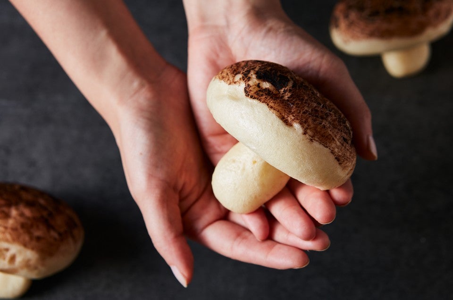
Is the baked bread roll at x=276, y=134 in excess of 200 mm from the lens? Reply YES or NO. YES
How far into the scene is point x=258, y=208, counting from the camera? 479 mm
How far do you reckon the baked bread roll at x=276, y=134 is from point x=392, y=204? 227 mm
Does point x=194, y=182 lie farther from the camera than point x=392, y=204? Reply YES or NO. NO
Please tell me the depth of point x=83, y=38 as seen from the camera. 531 mm
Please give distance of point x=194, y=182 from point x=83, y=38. 134 mm
